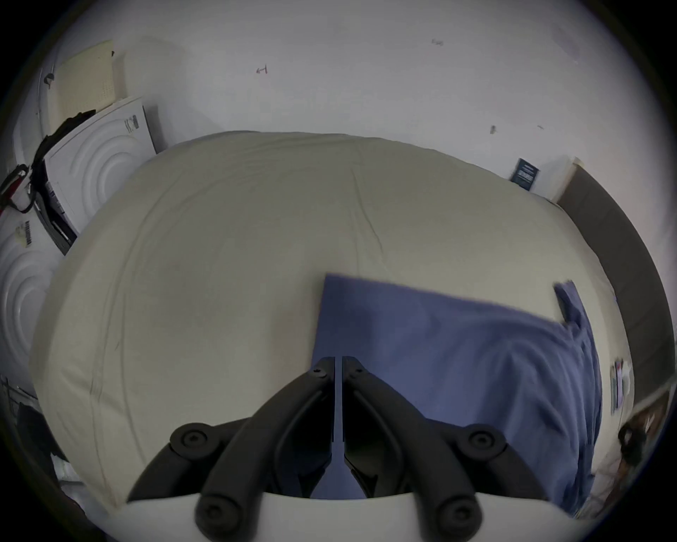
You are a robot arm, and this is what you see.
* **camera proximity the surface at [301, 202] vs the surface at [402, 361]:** the surface at [402, 361]
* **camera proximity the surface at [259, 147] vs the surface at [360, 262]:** the surface at [360, 262]
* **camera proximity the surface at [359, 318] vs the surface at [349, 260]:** the surface at [359, 318]
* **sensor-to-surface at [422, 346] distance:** 18.6 cm
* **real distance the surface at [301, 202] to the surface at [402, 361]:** 27.2 cm
